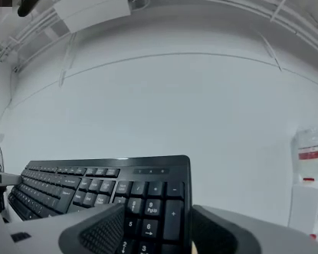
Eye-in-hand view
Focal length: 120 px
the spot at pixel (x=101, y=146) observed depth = 0.82 metres
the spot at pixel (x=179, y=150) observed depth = 0.76 metres
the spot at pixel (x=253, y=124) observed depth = 0.77 metres
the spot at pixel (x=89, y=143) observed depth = 0.84 metres
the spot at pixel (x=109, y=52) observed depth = 1.17 metres
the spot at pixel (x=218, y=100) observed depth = 0.85 metres
